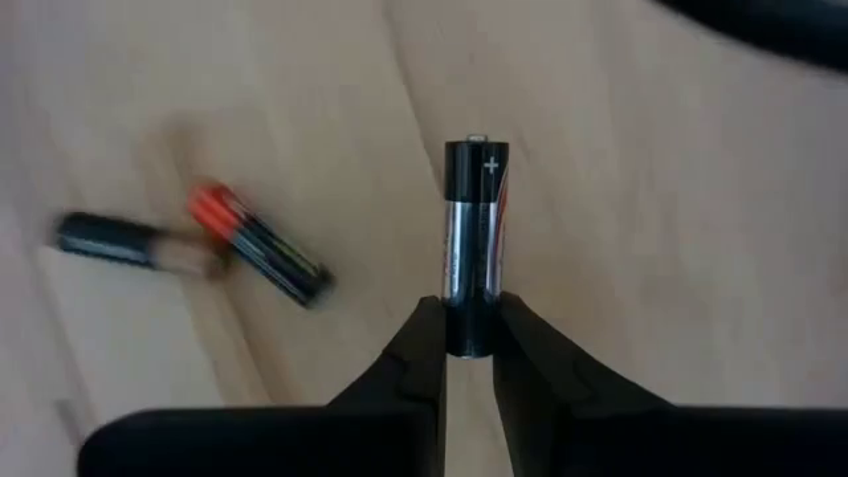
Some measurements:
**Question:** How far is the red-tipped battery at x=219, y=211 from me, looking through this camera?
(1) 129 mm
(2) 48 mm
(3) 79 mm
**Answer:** (1) 129 mm

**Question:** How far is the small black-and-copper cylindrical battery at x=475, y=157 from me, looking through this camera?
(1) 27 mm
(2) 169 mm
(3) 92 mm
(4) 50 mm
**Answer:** (3) 92 mm

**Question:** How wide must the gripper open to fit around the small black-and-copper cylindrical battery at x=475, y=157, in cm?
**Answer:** 1.3 cm

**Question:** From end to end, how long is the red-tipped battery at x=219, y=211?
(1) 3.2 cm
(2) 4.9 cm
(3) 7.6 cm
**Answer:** (2) 4.9 cm

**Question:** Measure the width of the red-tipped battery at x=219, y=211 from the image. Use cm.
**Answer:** 1.2 cm

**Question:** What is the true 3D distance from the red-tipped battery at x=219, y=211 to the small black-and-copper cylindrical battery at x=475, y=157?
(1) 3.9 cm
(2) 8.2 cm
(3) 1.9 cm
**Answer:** (2) 8.2 cm

